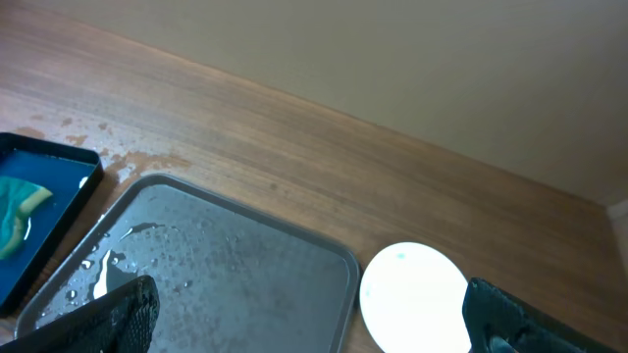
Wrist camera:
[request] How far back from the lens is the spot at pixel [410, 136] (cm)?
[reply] 73.1 cm from the camera.
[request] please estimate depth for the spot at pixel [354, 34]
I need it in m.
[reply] Somewhere near 0.588 m.
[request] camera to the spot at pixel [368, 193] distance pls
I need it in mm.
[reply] Close to 620 mm.
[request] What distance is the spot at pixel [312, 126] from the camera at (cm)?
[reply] It's 70.1 cm away.
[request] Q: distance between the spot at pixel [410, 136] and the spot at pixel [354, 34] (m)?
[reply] 0.268 m or so.
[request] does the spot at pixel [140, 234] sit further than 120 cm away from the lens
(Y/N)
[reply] N
